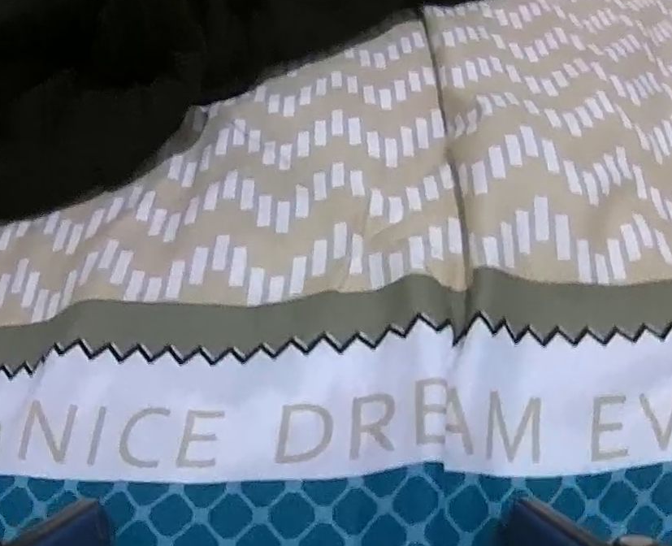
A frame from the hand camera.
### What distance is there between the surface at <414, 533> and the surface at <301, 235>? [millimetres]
104

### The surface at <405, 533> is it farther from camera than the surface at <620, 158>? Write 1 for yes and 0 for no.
0

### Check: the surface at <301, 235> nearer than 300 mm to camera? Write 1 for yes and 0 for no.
1

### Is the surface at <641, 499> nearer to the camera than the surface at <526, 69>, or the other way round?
surface at <641, 499>

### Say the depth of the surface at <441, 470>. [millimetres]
136

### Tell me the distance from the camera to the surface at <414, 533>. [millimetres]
128

